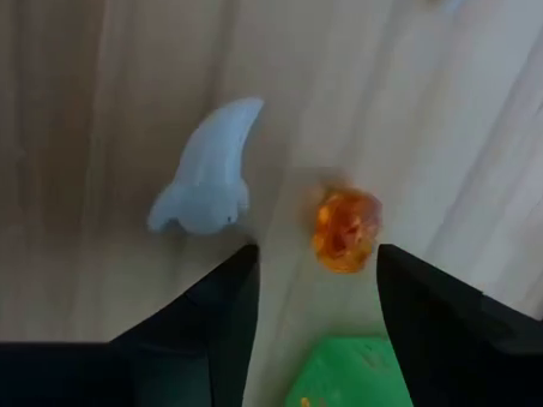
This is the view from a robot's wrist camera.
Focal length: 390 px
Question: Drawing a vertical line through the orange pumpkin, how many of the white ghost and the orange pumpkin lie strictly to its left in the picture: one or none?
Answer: one

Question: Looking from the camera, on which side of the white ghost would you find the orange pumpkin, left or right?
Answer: right

